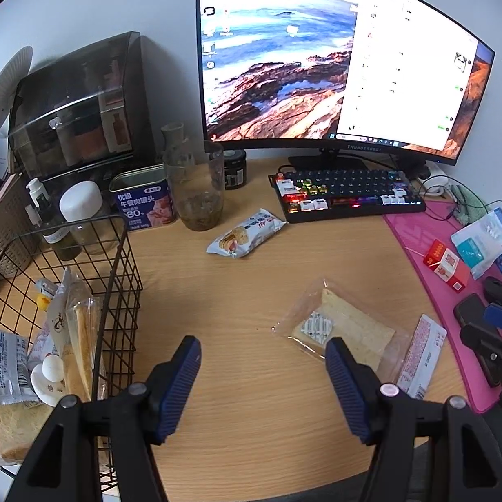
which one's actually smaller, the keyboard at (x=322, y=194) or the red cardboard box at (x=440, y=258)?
The red cardboard box
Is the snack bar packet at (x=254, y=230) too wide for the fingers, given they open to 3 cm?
Yes
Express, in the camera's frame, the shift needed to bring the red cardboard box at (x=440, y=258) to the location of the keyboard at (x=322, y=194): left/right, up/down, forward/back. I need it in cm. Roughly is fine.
19 cm to the left / 11 cm up / 8 cm forward
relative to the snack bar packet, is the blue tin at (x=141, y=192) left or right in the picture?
Left
